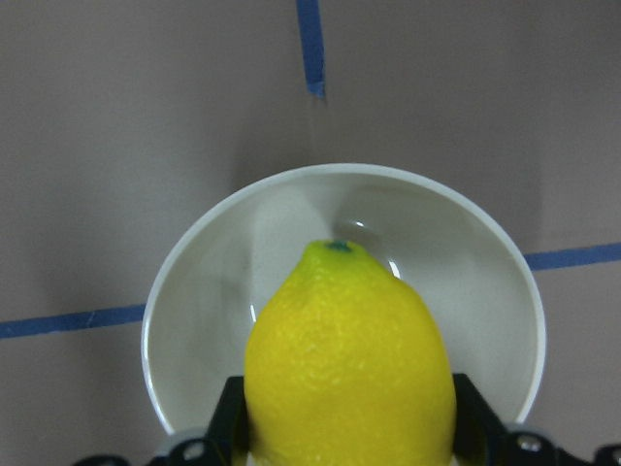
[request] Estimate depth: the point at 95,260. No need to be exact.
[reply] 236 mm
[request] Looking at this photo, is the point at 12,187 or the point at 179,396 farther from where the picture was taken?
[reply] The point at 12,187
[request] Camera-wise, the point at 73,314 or the point at 496,106, which is closer?
[reply] The point at 496,106
[request] From this vantage point, how far off is the point at 182,224? No need to be exact.
[reply] 230 mm
[request] What's the distance from my viewpoint to the point at 543,31? No need to be exact.
[reply] 202 mm
[request] How far is the point at 179,396 from the point at 12,187? No need to be exact.
[reply] 138 mm
[request] Report the point-to-point distance between the point at 543,31 and the point at 73,314. No need to be exact.
[reply] 273 mm
